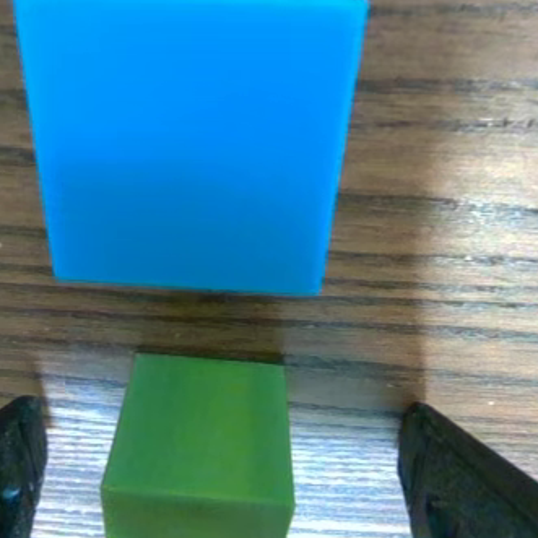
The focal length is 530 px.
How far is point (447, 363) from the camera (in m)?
0.090
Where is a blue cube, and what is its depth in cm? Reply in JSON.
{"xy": [190, 64], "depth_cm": 4.0}
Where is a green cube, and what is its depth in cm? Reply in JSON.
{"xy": [197, 485], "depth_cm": 7.0}
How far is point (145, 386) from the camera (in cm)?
8.5
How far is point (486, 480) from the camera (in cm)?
6.8
